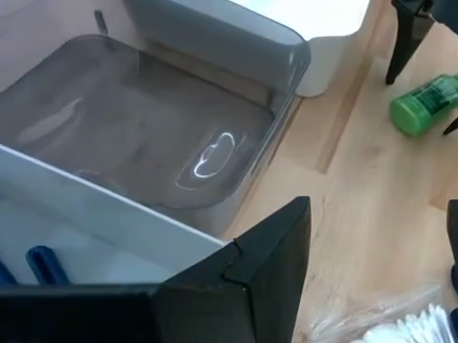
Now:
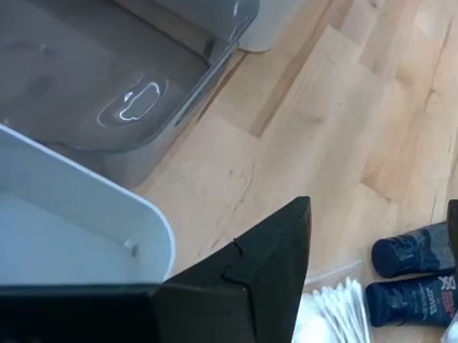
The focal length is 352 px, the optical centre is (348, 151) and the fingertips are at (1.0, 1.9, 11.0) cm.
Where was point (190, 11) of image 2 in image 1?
[250, 70]
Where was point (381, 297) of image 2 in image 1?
out of view
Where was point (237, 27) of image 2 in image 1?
[293, 77]
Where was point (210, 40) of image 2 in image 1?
[270, 91]
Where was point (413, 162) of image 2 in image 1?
out of view
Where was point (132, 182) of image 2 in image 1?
[219, 230]
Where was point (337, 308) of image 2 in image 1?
[423, 337]
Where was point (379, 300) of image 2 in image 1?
out of view
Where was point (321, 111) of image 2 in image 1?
[379, 142]
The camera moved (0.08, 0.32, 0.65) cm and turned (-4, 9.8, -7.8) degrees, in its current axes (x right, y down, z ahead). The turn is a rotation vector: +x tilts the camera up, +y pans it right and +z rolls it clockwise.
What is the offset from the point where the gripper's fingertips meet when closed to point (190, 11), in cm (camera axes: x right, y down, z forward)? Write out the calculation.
Match in image 1: (250, 70)
Lens distortion: small
Corrected for the turn = (250, 70) rotated by (4, -9.8, 7.8) degrees = (194, 20)
Disparity in y = 20 - 11 = 9 px, too small to triangulate
Depth ≈ 24.7 cm
Right of the camera ≈ -11.2 cm
Down from the camera ≈ -10.0 cm
From the fingertips = (right, down, depth) - fingertips = (-11.2, -10.0, 24.7) - (1.0, 1.9, 11.0) = (-12.2, -11.9, 13.7) cm
Between the fingers? no
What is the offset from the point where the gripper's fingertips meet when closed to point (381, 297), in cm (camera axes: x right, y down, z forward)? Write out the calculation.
Match in image 1: out of view, so can't triangulate
Depth ≈ 23.9 cm
Right of the camera = (x - centre x) * depth / focal length = (381 - 348) * 23.9 / 352 = 2.2 cm
Down from the camera = (y - centre y) * depth / focal length = (297 - 151) * 23.9 / 352 = 9.9 cm
From the fingertips = (right, down, depth) - fingertips = (2.2, 9.9, 23.9) - (1.0, 1.9, 11.0) = (1.2, 8.0, 12.9) cm
Between the fingers? no
